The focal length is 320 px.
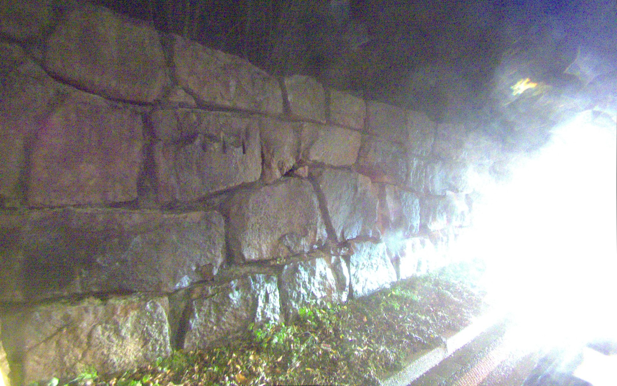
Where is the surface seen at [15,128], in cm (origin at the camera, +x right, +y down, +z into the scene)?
(-167, -34, 184)

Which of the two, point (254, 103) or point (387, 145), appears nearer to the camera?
point (254, 103)

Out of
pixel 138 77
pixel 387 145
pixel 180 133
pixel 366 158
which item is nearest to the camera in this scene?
pixel 138 77

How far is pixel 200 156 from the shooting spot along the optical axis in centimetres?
252

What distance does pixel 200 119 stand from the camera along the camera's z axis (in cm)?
257

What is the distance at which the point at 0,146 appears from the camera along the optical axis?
1778 millimetres

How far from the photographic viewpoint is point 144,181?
90.5 inches

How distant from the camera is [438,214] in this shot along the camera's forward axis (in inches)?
195

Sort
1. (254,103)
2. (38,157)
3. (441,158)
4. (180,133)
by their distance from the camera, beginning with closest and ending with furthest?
(38,157) → (180,133) → (254,103) → (441,158)

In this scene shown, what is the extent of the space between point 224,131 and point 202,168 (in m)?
0.35

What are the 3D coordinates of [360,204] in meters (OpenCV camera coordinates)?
(0.68, 0.17, 3.83)

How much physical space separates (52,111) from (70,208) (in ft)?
1.93

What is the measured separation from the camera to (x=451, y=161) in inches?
223

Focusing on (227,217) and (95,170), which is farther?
(227,217)

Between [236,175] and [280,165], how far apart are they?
1.64ft

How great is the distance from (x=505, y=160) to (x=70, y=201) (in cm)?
820

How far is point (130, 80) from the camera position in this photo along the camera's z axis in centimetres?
226

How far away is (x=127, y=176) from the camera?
86.5 inches

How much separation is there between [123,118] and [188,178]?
1.94 feet

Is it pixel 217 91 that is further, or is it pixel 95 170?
pixel 217 91

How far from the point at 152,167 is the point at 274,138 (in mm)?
1114

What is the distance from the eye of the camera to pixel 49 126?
1.96m

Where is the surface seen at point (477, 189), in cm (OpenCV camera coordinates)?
(348, 1, 644)
